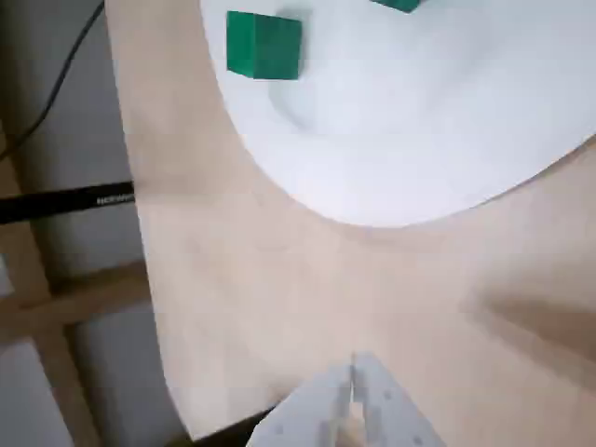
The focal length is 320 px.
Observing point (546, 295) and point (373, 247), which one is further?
point (373, 247)

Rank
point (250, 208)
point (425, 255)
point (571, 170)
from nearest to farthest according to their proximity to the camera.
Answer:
point (571, 170) → point (425, 255) → point (250, 208)

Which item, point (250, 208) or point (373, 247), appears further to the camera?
point (250, 208)

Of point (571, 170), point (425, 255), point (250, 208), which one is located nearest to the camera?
point (571, 170)

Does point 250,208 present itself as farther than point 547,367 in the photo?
Yes

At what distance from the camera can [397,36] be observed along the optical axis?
0.11 meters

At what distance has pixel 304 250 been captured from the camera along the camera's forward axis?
17.3 cm

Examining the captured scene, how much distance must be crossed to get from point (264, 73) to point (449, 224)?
0.314 ft

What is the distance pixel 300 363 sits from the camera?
197 mm

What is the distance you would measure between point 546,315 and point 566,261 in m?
0.02

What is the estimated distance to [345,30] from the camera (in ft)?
0.40

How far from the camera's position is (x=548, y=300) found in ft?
0.32

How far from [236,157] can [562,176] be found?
157 mm

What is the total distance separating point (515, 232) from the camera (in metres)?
0.10

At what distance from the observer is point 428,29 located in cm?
10.1

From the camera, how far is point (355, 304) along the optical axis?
0.15m

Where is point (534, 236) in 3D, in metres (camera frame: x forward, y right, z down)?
(0.096, 0.078, -0.003)

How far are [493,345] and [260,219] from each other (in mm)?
129

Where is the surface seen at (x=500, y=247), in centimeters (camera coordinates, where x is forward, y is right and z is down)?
(10.4, 7.3, 0.1)

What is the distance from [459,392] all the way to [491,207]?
0.07 m

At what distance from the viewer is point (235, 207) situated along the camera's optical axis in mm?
214

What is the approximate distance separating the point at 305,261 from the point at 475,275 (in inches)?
3.20

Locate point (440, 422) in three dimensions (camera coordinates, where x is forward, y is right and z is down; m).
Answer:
(0.135, 0.070, 0.074)
